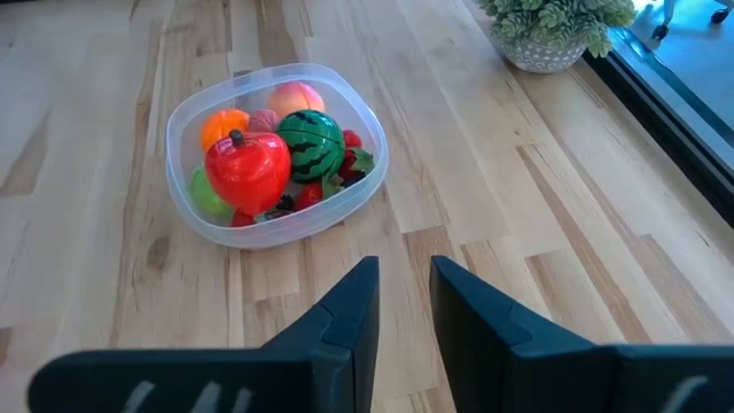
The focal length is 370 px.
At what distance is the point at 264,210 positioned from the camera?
270 millimetres

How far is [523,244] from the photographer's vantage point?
30.9 cm

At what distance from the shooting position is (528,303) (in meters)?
0.28

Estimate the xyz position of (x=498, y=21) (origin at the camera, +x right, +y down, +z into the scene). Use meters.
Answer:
(0.126, -0.191, 0.377)

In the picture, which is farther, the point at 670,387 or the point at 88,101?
the point at 88,101

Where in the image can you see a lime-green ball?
[207,192]

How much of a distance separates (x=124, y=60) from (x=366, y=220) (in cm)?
37.0

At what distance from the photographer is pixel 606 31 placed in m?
0.35

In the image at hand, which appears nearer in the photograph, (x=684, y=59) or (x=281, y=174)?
(x=281, y=174)

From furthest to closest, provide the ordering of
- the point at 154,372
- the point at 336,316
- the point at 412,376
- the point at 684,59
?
1. the point at 684,59
2. the point at 412,376
3. the point at 336,316
4. the point at 154,372

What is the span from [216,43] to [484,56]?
13.07 inches

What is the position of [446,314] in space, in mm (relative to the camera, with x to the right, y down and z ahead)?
(17, 25, 88)

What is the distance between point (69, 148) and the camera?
1.199ft

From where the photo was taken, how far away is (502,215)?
32.4 cm

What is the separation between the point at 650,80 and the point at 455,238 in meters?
0.29

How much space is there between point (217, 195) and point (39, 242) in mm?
165

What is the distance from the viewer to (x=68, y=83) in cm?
42.0

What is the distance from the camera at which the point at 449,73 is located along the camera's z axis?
1.415ft
